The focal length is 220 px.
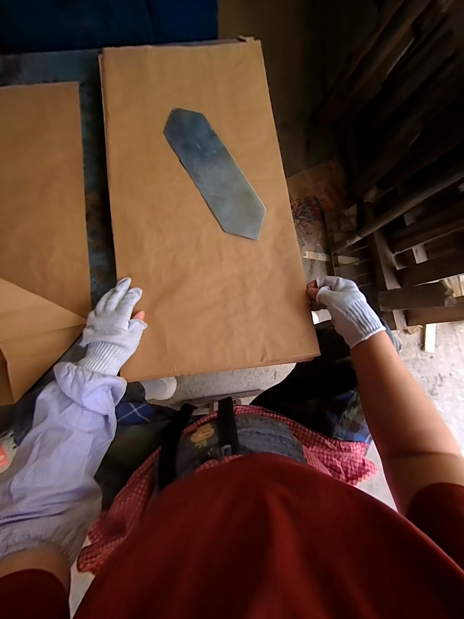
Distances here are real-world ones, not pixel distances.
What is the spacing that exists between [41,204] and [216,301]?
0.432 meters

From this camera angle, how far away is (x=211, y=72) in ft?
1.631

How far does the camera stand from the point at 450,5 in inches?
26.59

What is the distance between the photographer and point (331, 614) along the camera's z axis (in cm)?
13.9

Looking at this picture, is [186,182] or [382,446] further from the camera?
[186,182]

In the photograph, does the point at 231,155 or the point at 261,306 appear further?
the point at 231,155

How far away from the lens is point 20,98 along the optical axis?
476mm

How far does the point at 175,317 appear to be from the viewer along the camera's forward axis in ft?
1.357

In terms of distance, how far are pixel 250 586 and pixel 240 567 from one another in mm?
12

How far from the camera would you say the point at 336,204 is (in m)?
1.005

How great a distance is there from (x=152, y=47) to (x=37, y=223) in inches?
18.50

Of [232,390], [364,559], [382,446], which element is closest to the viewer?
[364,559]

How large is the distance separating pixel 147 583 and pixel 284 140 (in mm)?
1433

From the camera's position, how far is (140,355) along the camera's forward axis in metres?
0.395

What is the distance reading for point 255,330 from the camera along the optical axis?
41.1cm

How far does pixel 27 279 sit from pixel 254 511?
56.1 centimetres

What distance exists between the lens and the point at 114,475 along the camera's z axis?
0.387 metres

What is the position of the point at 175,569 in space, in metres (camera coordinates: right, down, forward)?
(-0.043, 0.199, 0.167)

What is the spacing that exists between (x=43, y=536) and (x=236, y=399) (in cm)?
62.8

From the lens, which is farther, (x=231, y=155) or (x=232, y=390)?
(x=232, y=390)

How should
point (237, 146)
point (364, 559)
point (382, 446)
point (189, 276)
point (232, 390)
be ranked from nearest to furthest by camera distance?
1. point (364, 559)
2. point (382, 446)
3. point (189, 276)
4. point (237, 146)
5. point (232, 390)

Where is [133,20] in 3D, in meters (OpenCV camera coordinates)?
(-0.257, -0.756, 0.572)

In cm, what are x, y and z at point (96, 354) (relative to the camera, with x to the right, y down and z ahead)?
(-21.6, 7.2, 34.9)
